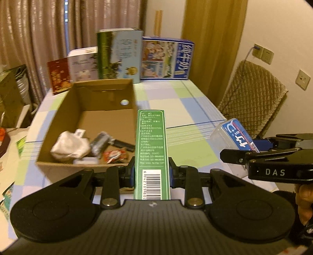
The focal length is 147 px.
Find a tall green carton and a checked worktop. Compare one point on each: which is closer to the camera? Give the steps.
Tall green carton: pixel (151, 155), depth ≈ 12.6 cm
Checked worktop: pixel (195, 110), depth ≈ 59.4 cm
Comparison: 12.6 < 59.4
Answer: tall green carton
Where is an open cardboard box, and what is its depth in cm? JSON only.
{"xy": [86, 110], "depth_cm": 52.3}
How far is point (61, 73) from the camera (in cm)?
55.5
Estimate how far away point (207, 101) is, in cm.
65.9
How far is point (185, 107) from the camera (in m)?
0.60
